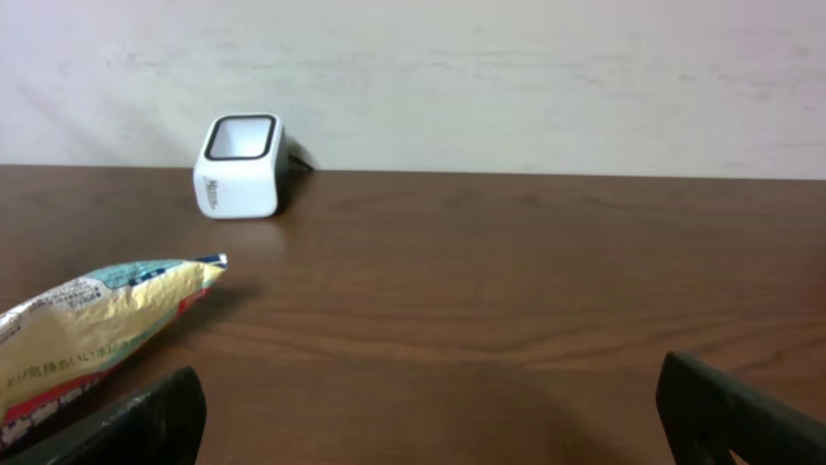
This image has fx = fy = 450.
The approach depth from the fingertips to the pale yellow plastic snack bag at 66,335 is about 13 cm.
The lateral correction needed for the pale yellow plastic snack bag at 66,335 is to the left.
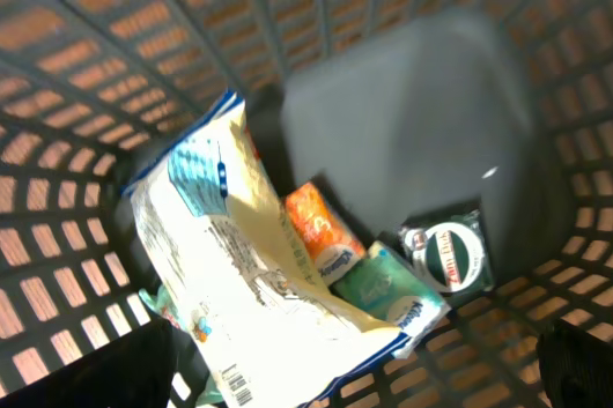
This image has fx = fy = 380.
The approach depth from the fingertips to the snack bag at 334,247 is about 17 cm.
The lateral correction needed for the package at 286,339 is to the left.
